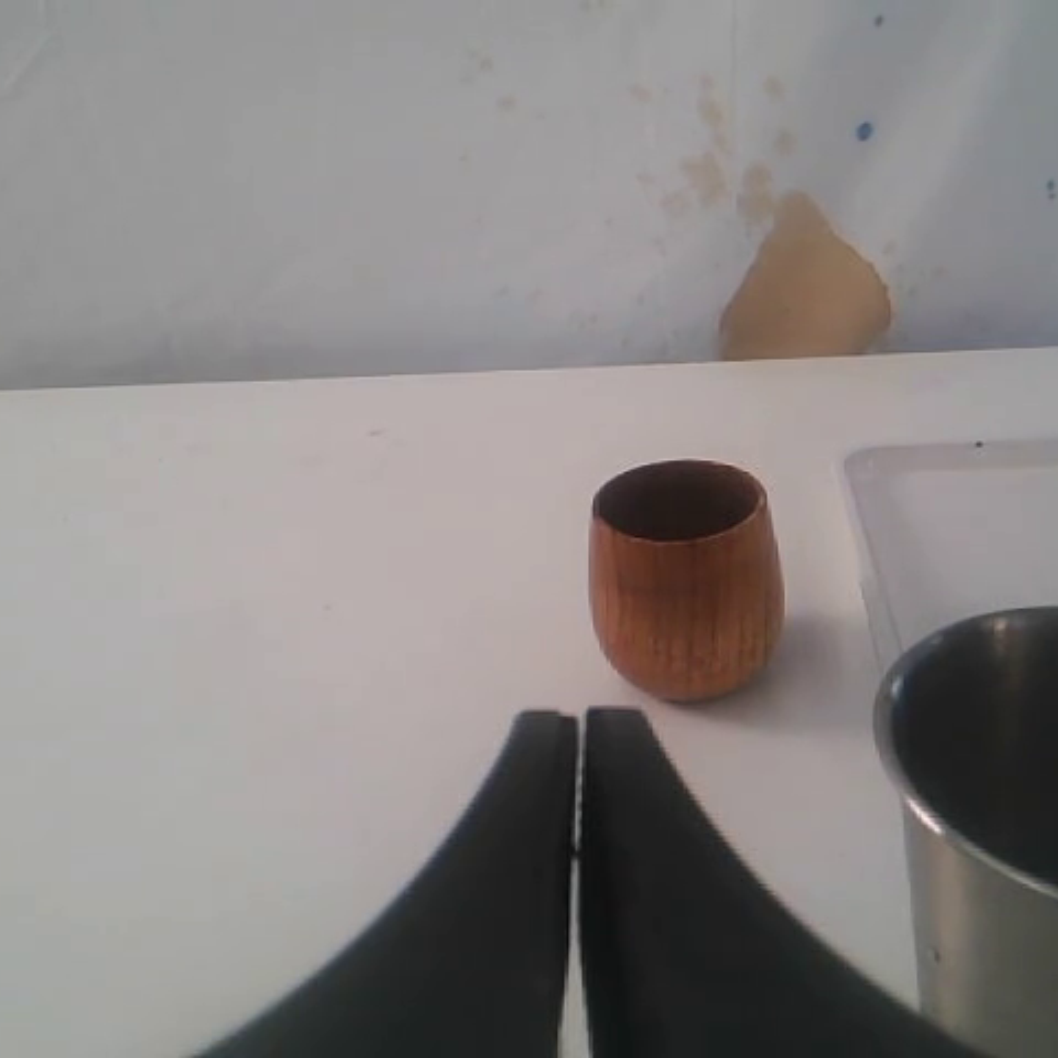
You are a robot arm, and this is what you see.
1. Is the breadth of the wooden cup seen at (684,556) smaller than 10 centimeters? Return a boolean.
True
